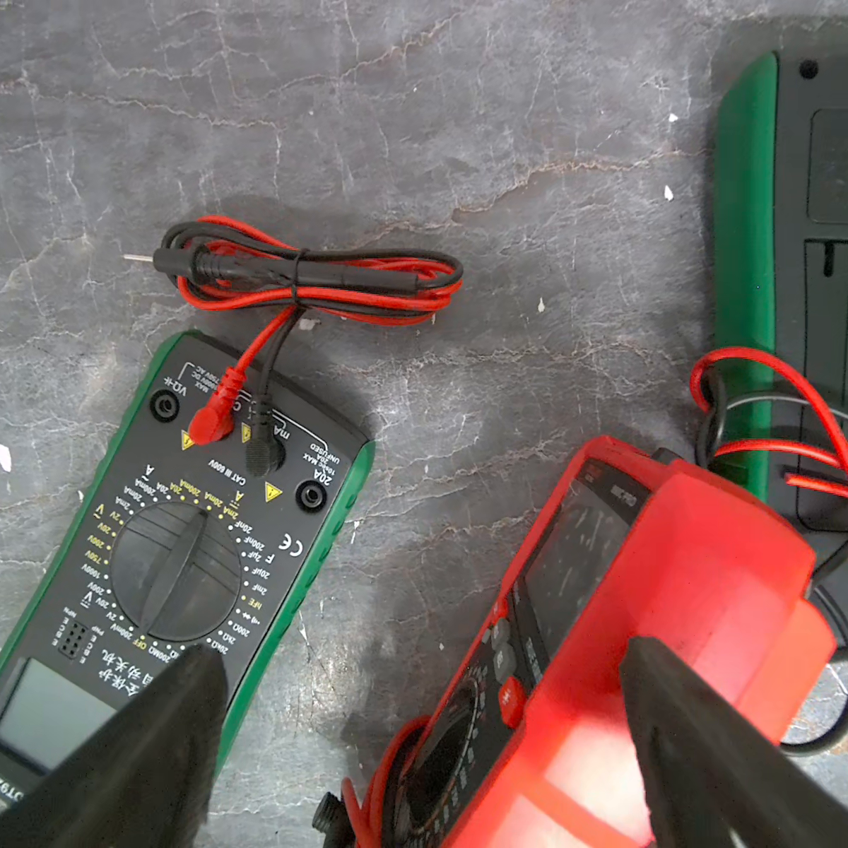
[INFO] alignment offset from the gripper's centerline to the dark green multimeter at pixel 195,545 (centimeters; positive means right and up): [-7.5, -2.1]
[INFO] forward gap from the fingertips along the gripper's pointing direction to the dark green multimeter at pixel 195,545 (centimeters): 5.7
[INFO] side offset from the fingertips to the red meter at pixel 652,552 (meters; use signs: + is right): 0.047
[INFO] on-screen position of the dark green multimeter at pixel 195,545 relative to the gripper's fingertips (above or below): above
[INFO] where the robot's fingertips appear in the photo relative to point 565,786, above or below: above
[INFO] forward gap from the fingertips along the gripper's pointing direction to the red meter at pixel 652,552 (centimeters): 1.2
